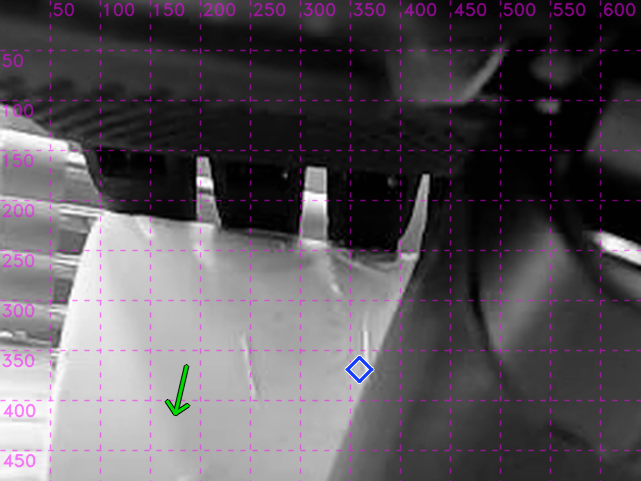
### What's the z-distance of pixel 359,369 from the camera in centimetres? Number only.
10.2

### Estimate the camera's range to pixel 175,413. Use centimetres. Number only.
9.7

